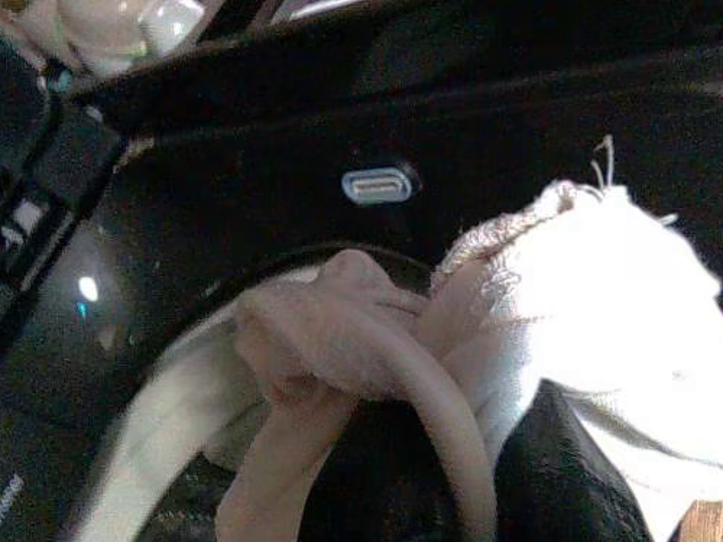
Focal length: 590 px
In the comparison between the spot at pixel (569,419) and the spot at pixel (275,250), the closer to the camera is the spot at pixel (569,419).
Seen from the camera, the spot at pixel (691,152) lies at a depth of 7.1 inches.
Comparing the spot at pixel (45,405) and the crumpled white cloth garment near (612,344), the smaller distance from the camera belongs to the crumpled white cloth garment near (612,344).
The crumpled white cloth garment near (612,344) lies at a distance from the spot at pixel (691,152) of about 5.0 inches.
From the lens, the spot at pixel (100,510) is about 16.1 inches away.
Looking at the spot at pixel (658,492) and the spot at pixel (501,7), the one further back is the spot at pixel (501,7).
